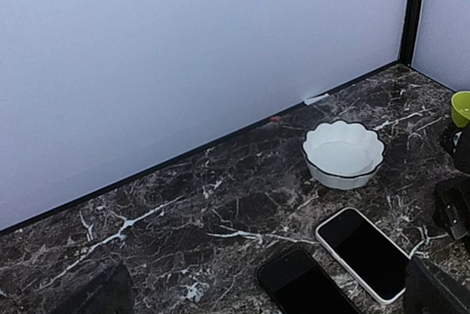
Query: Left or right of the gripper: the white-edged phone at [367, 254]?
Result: Right.
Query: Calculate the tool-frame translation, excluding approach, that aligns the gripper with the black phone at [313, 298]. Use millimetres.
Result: Right: 60 millimetres and down: 271 millimetres.
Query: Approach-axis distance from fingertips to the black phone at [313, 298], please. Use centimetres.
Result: 17.4 centimetres.
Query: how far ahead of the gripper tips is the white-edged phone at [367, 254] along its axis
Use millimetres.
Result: 230 millimetres.
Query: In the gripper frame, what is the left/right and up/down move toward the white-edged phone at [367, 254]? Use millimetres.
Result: Right: 138 millimetres and down: 255 millimetres.
